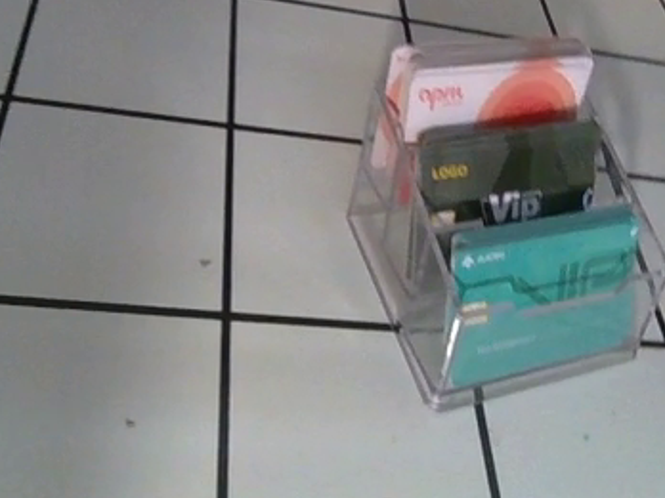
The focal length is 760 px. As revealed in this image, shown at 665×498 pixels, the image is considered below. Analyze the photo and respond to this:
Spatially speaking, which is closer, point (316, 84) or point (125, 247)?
point (125, 247)

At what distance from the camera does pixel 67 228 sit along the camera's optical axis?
0.30 m

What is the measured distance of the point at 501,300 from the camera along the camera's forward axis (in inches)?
11.40

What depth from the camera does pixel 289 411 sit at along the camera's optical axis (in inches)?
11.07

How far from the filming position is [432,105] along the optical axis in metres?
0.29

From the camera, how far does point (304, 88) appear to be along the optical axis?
14.81 inches

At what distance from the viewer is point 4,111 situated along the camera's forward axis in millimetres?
322

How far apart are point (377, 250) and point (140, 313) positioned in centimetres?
10.0

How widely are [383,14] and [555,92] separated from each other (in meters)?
0.15

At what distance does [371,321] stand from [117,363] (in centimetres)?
10.1

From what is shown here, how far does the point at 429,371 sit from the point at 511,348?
0.106 feet

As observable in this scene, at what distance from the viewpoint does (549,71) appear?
30.7cm

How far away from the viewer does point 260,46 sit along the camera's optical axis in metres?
0.39

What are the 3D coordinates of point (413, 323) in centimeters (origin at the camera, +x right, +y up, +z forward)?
(3.2, -2.9, 29.9)

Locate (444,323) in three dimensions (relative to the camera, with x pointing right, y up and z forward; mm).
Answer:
(41, -27, 281)

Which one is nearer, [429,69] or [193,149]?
[429,69]

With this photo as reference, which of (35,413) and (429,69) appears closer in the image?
(35,413)
